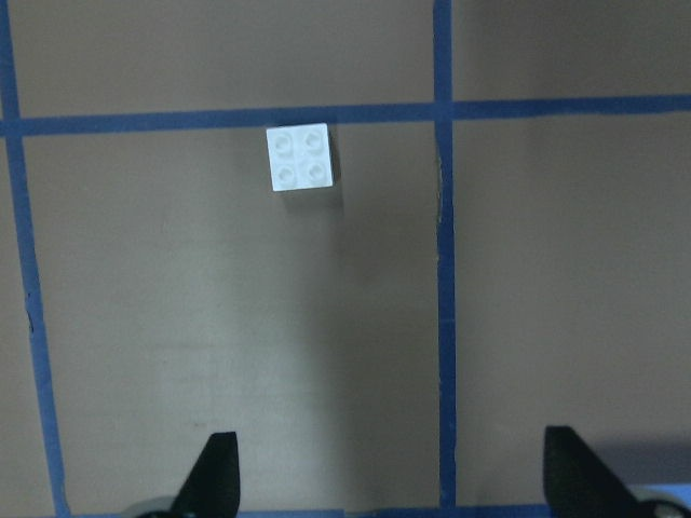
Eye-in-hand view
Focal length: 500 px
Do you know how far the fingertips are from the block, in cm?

roughly 15.7 cm

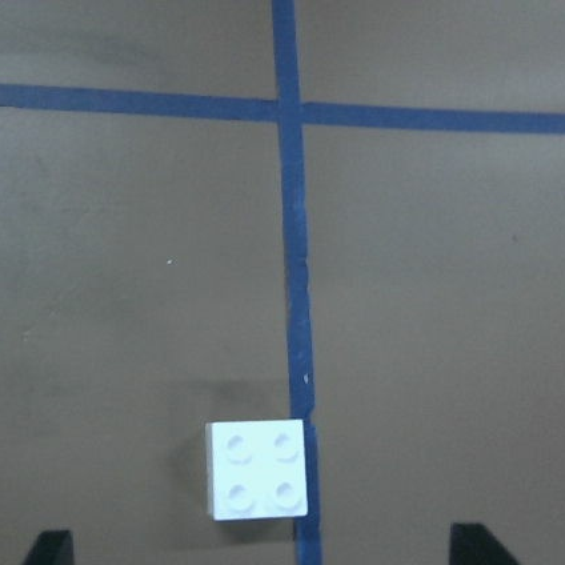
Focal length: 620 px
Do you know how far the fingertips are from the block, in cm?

roughly 5.2 cm

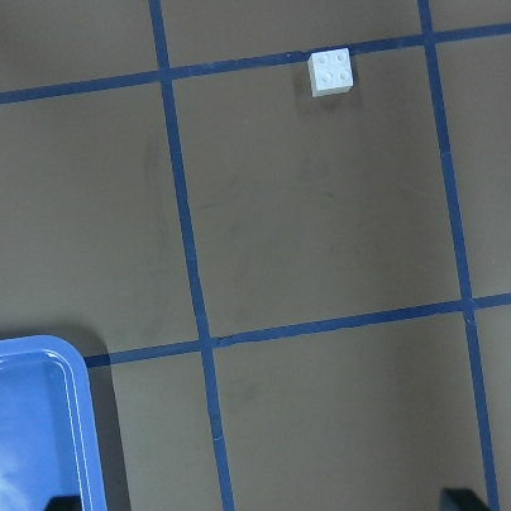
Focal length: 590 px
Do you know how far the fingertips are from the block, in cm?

roughly 43.2 cm

